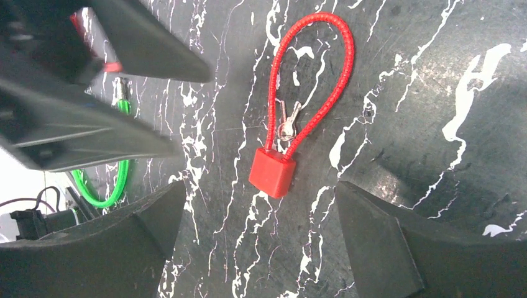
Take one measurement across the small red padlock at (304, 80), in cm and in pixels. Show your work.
True span ≈ 13.9 cm
Endpoints: (256, 186), (335, 15)
Apparent span = √((335 − 256)² + (186 − 15)²) = 188 px
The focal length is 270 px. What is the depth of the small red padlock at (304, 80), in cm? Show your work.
Distance from the camera = focal length × true span ÷ apparent span = 270 × 13.9 ÷ 188 = 20.0 cm
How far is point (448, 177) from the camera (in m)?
0.153
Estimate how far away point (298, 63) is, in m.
0.205
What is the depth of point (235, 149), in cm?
26.2
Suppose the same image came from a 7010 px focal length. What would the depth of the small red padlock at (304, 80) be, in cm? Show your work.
Distance from the camera = focal length × true span ÷ apparent span = 7010 × 13.9 ÷ 188 = 518.3 cm
